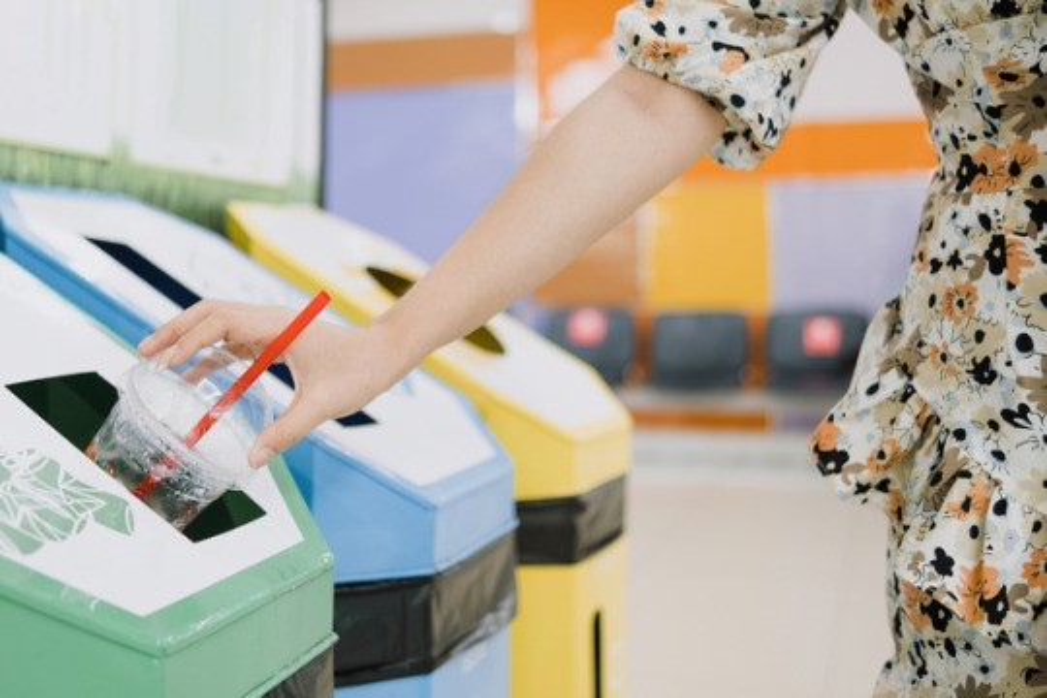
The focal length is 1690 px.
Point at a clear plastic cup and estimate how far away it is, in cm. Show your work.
Position in the image: (167, 427)
Endpoints: (126, 487), (249, 357)
Size in pixels = sqrt((249 - 126)^2 + (487 - 357)^2) = 179 px
Actual size: about 10.1 cm
Distance from the camera = focal length * actual size / size in pixels = 1690 * 10.1 / 179 = 95.4 cm
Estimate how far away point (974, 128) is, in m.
0.874
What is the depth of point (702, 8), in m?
0.906
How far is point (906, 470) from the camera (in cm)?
90.2
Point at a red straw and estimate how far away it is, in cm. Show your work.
Position in the image: (239, 388)
Endpoints: (136, 495), (326, 293)
Size in pixels = sqrt((326 - 136)^2 + (495 - 293)^2) = 277 px
Actual size: about 15.3 cm
Distance from the camera = focal length * actual size / size in pixels = 1690 * 15.3 / 277 = 93.3 cm
